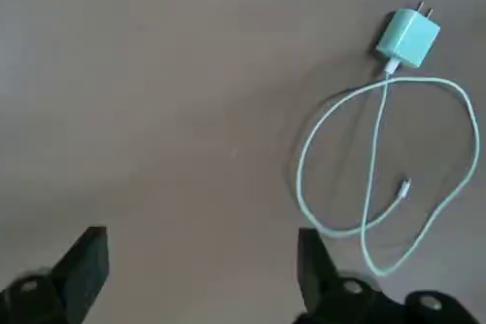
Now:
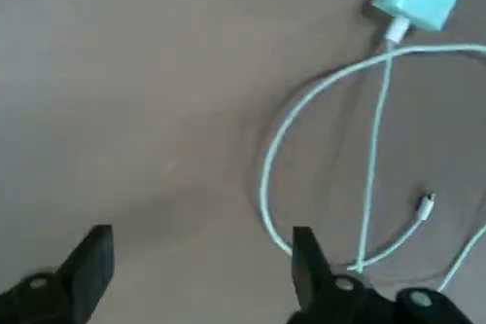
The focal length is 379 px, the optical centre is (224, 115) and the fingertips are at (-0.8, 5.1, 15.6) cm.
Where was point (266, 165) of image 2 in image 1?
[301, 156]
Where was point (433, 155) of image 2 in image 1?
[410, 151]
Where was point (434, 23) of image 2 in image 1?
[415, 63]
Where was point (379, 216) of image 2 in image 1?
[375, 194]
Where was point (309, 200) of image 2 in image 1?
[328, 183]
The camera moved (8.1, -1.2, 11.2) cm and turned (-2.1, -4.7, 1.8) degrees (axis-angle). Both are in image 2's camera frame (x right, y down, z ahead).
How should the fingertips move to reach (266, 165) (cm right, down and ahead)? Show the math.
Match in image 1: (301, 156)
Lens distortion: small
Without the rotation = (301, 156) rotated by (2.1, 4.7, -1.8) degrees = (335, 140)
Shift in x = 335 - 266 = 69 px
Pixels from centre = 335 - 224 = 111 px
Depth = (focal length * move right - pixels from centre * move ahead) / shift = (379 * 8.1 - 111 * 11.2) / 69 = (3069.9 - 1243.2) / 69 = 1826.7 / 69 = 26.5 cm
Right of the camera = (x - centre x) * depth / focal length = (266 - 224) * 26.5 / 379 = 2.9 cm
Down from the camera = (y - centre y) * depth / focal length = (165 - 115) * 26.5 / 379 = 3.5 cm
Offset = (right, down, depth) - fingertips = (2.9, 3.5, 26.5) - (-0.8, 5.1, 15.6) = (3.7, -1.6, 10.9) cm
Between the fingers? no
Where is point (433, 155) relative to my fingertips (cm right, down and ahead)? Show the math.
Match in image 1: (410, 151)
Lens distortion: small
Without the rotation = (410, 151) rotated by (2.1, 4.7, -1.8) degrees = (451, 132)
Shift in y = 132 - 155 = -23 px
Pixels from centre = 132 - 115 = 17 px
Depth = (focal length * move down - pixels from centre * move ahead) / shift = (379 * (-1.2) - 17 * 11.2) / (-23) = (-454.8 - 190.4) / (-23) = -645.2 / (-23) = 28.1 cm
Right of the camera ~ 15.7 cm
Down from the camera ~ 3.0 cm
Offset = (right, down, depth) - fingertips = (15.7, 3.0, 28.1) - (-0.8, 5.1, 15.6) = (16.5, -2.1, 12.5) cm
Between the fingers? no
